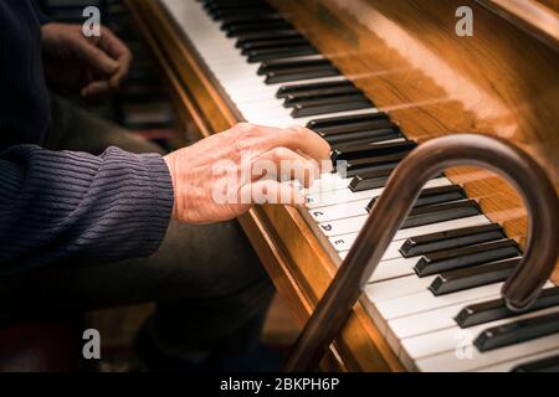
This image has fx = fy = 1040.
Q: Say the depth of the black piano key located at (451, 240).
A: about 32.9 inches
Q: How far off is the black piano key located at (451, 240) from the white piano key located at (404, 232)?
A: about 1.6 inches
Q: Could you estimate how far pixel (462, 211) is from the camera?
A: about 34.3 inches
